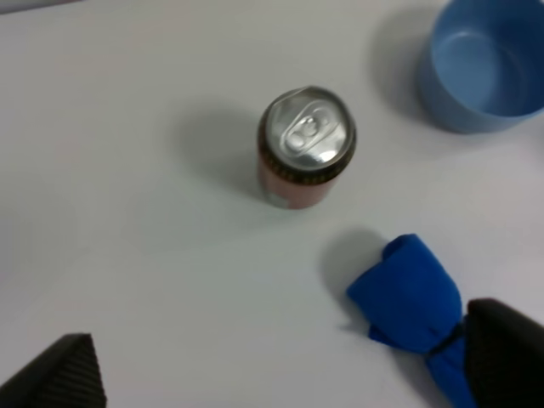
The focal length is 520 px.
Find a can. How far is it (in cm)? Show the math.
Location: (307, 133)
Opposite edges: (258, 147), (354, 147)
Size in pixels = 354 − 258 = 96 px
True size ≈ 6.0 cm
Depth = focal length × true size ÷ size in pixels = 520 × 6.0 ÷ 96 = 32.5 cm
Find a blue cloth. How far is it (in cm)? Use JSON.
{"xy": [409, 299], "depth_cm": 35.5}
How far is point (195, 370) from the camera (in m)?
0.384
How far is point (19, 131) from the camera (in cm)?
41.9
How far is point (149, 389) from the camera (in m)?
0.379
